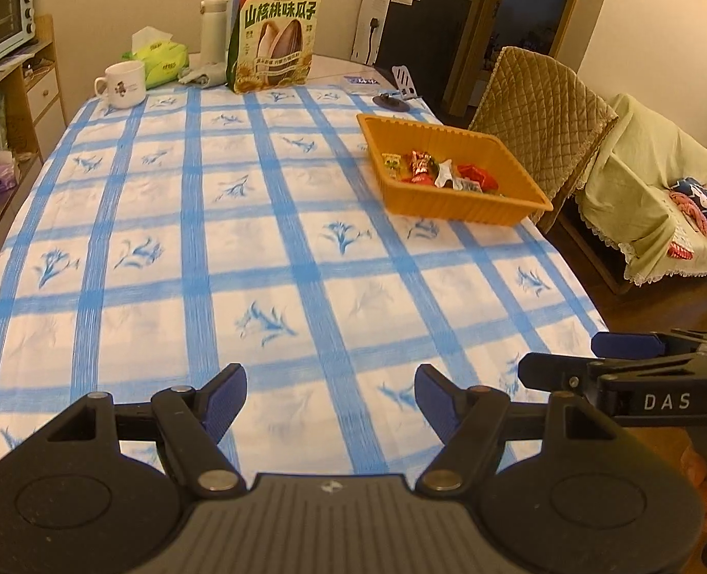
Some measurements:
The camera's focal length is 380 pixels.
How far from the worktop at x=238, y=271 is the green tissue pack at x=159, y=56? Answer in centimeters. Answer in JSON.
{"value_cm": 63.3}

How far does the worktop at x=238, y=271 lie from the point of view of this shot? Answer in centimeters. Answer in JSON.
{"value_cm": 39.6}

Find the depth of the green tissue pack at x=159, y=56. Answer in centimeters. Answer in JSON.
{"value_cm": 65.4}

depth of point x=655, y=304
Answer in centimeters. Answer in JSON.
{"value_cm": 178.9}

distance camera point x=307, y=124
Answer in centimeters. Answer in JSON.
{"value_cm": 65.3}

